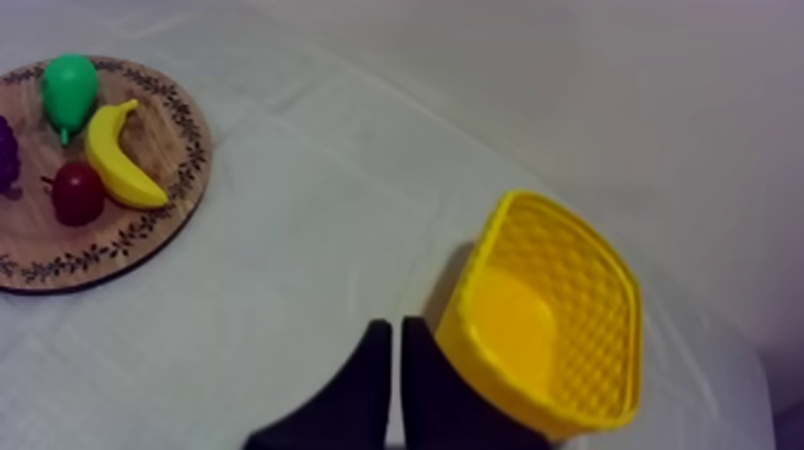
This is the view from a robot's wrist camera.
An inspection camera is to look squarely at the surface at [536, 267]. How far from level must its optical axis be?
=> 12°
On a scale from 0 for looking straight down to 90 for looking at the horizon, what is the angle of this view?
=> 46°
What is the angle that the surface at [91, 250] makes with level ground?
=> 7°
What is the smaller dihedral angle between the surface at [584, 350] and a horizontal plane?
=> 71°
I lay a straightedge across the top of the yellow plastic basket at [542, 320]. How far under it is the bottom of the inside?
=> 10.1 cm
